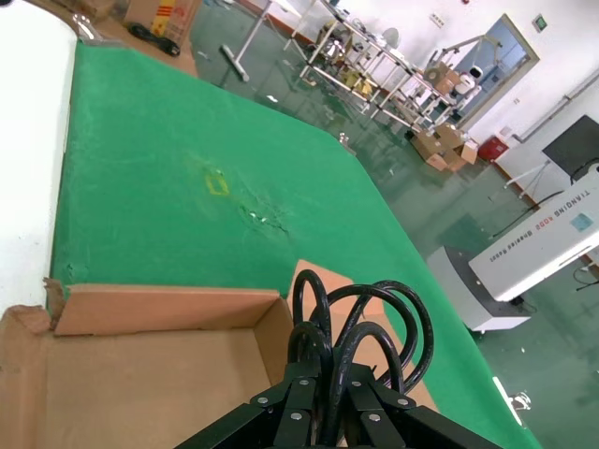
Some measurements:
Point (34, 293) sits 0.9 ft from the camera.
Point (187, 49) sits 5.5 ft from the camera.
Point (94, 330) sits 0.9 ft from the camera.
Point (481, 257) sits 7.3 ft from the camera.
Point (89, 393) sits 0.8 ft from the camera.
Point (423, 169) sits 14.3 ft from the camera.
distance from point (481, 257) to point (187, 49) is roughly 6.5 ft
